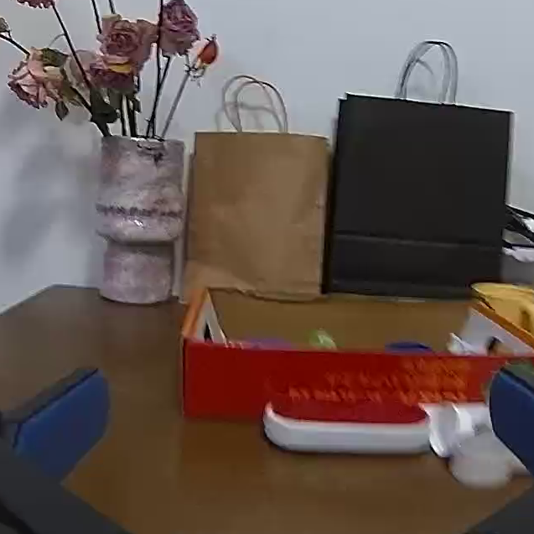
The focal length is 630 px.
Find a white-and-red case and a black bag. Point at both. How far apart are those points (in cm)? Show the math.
White-and-red case: at (347, 427), depth ≈ 46.0 cm
Black bag: at (417, 195), depth ≈ 87.9 cm
Difference across the image ≈ 23.1 cm
Depth difference = 87.9 - 46.0 = 41.9 cm
Total distance = √(difference across the image² + depth difference²) = √(23.1² + 41.9²) = 47.8 cm
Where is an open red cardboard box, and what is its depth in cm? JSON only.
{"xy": [347, 379], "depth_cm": 50.7}
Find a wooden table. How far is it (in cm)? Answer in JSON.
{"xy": [154, 464], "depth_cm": 41.4}
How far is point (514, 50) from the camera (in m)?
0.974
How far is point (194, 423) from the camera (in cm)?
49.5
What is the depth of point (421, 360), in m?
0.510
